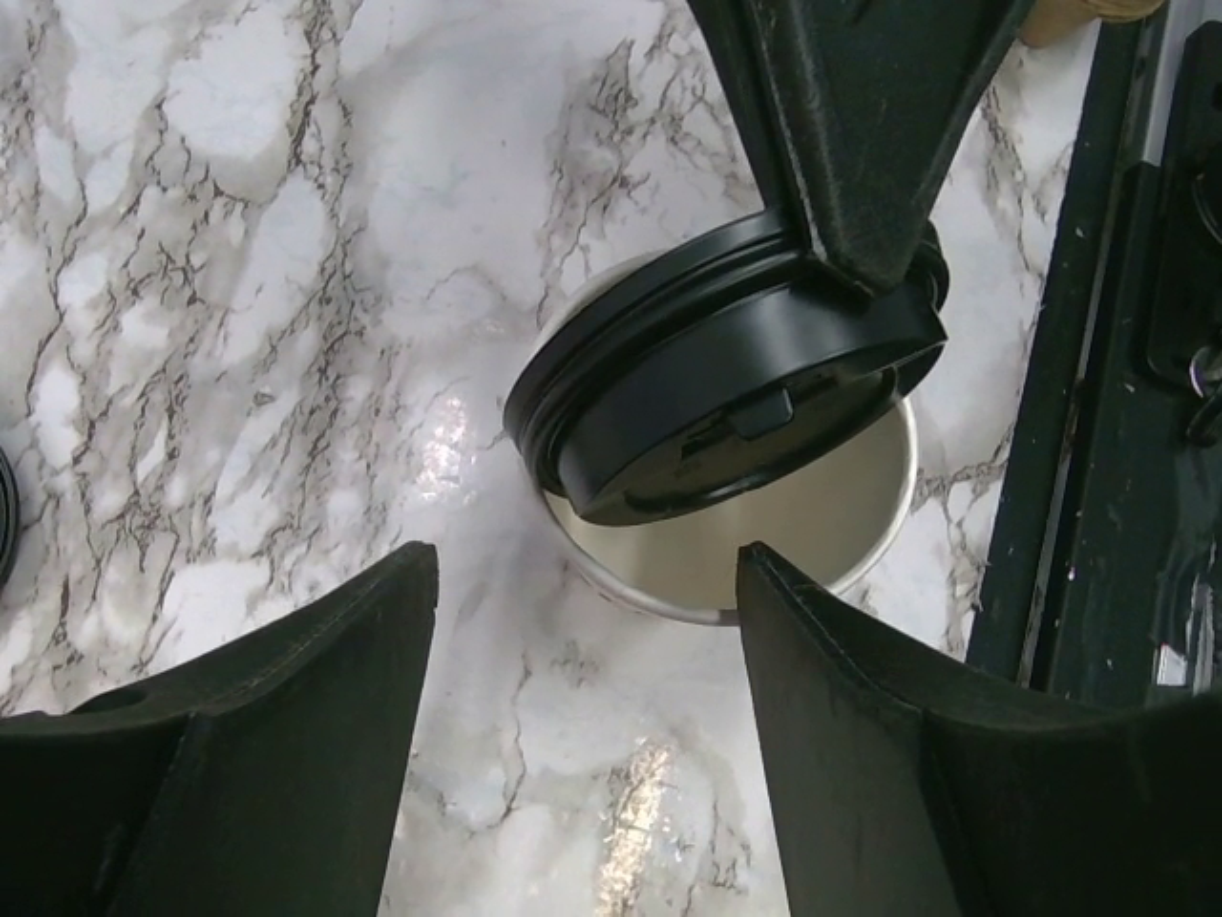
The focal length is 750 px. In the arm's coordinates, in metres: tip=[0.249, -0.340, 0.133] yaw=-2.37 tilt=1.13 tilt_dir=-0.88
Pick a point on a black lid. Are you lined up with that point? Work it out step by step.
Black lid: pixel (10, 511)
Spot straight below the gripper: (541, 604)
Offset right in the image ≈ -0.164 m
Offset up in the image ≈ 0.025 m
Image right, in the arm's axes = (cos(yaw), sin(yaw)) = (cos(-2.37), sin(-2.37)) = (-0.717, -0.697)
Image up, in the arm's axes = (-sin(yaw), cos(yaw)) = (0.697, -0.717)
Move = offset right * image right + offset up * image up = -0.164 * (-0.717, -0.697) + 0.025 * (0.697, -0.717) = (0.135, 0.096) m
Goal = tip + move = (0.249, -0.340) + (0.135, 0.096) = (0.384, -0.244) m
Distance to move = sqrt(0.135^2 + 0.096^2) = 0.166 m
Lined up (within 0.02 m)? 0.166 >= 0.02, so no
